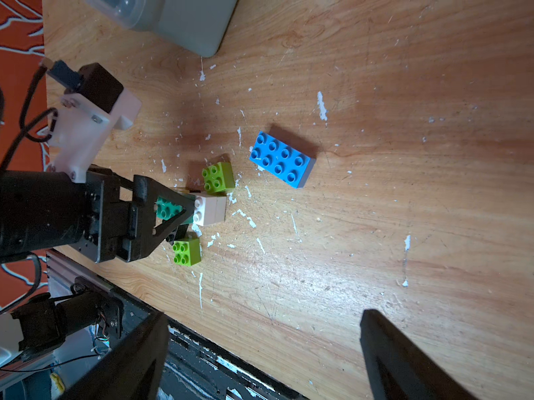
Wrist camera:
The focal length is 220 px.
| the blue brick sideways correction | 2.3 cm right. |
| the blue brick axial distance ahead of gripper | 14.8 cm. |
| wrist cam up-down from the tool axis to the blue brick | 1.5 cm up. |
